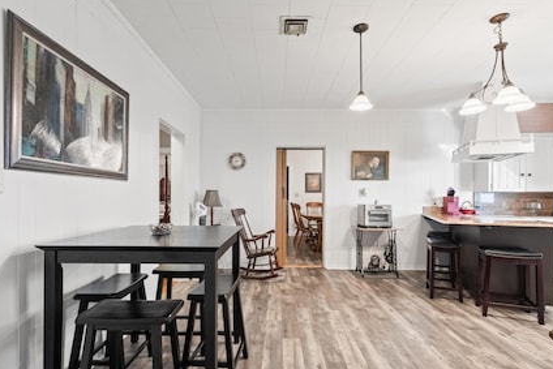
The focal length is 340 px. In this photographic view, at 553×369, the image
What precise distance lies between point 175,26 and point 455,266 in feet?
12.8

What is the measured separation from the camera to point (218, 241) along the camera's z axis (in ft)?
5.99

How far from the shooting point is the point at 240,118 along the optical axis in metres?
5.53

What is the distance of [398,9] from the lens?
259 centimetres

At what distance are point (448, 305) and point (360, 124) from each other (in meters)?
2.97

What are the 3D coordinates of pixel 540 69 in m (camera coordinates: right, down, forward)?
(2.96, -1.28, 3.83)

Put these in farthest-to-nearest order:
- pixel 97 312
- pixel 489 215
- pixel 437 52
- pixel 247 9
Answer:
pixel 489 215 > pixel 437 52 > pixel 247 9 > pixel 97 312

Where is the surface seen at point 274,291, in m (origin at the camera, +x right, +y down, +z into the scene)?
(-0.02, 1.34, 4.23)

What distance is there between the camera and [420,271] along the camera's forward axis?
5.29m

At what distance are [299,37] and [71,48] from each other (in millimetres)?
1798

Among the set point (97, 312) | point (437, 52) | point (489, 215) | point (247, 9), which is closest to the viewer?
point (97, 312)

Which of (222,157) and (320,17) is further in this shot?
(222,157)

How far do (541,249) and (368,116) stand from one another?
2.95 m

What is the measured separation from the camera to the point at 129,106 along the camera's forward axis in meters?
2.91

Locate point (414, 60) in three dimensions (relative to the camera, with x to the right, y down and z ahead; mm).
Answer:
(1430, -1284, 3555)

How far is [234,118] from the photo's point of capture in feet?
18.1

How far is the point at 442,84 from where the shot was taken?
4268 millimetres

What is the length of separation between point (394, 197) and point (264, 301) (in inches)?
112

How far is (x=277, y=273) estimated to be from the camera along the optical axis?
16.8ft

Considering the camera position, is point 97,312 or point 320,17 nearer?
point 97,312

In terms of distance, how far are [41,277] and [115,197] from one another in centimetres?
91

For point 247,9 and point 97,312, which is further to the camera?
point 247,9

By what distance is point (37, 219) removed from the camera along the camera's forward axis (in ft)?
5.75
